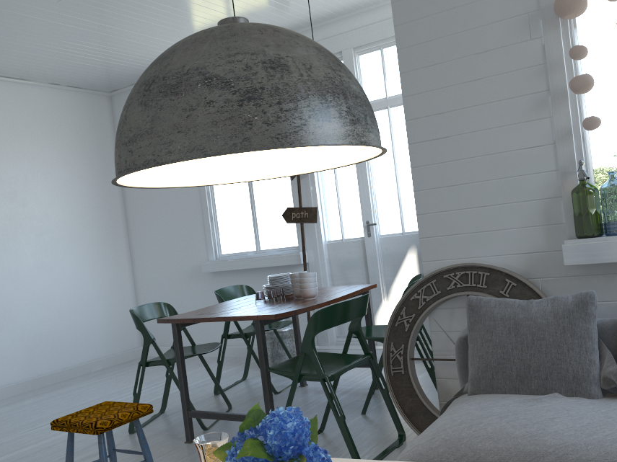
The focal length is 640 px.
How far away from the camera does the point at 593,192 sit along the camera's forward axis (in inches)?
248

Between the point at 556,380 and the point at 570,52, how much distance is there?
167cm

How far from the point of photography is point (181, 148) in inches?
45.2

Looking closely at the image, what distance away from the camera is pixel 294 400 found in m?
5.51

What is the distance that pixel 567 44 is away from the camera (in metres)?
3.52

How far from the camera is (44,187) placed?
306 inches

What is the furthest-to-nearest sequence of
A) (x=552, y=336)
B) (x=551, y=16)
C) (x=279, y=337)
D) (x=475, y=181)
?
(x=279, y=337), (x=475, y=181), (x=551, y=16), (x=552, y=336)

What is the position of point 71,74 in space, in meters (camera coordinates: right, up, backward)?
(-2.87, 1.89, -7.72)

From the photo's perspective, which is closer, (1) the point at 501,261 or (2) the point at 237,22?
(2) the point at 237,22

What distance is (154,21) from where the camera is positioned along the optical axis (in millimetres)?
6295

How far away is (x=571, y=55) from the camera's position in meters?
3.36

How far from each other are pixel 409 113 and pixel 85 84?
562cm

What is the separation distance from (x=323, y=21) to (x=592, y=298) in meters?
4.82

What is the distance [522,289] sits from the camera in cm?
361

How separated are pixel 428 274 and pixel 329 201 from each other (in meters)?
3.29

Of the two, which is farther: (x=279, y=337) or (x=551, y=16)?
(x=279, y=337)

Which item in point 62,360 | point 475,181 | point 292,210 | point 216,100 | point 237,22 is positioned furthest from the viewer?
point 62,360

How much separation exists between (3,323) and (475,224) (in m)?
5.65

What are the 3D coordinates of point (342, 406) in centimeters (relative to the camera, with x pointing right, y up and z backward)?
(27, -142, -514)

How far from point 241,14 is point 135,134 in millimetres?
5572

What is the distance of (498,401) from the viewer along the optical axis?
2955 millimetres

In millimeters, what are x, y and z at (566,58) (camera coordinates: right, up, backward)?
(1402, 938, -3530)

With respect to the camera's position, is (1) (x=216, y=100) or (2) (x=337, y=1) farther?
(2) (x=337, y=1)
